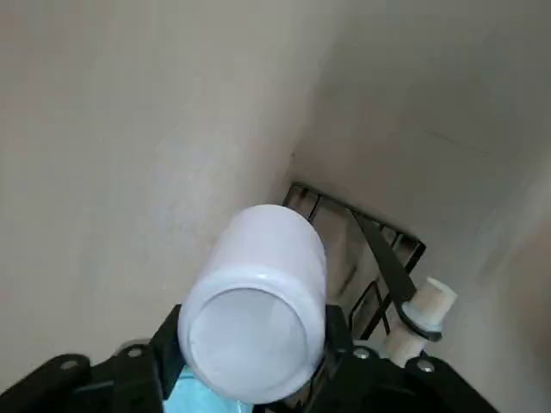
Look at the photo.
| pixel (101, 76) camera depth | 29 centimeters |
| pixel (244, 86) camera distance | 29 centimeters |
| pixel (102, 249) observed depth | 33 centimeters |
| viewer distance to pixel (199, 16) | 28 centimeters |
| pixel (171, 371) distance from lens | 12 centimeters |
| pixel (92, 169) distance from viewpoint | 31 centimeters |
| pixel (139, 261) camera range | 33 centimeters |
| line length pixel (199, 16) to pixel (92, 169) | 17 centimeters |
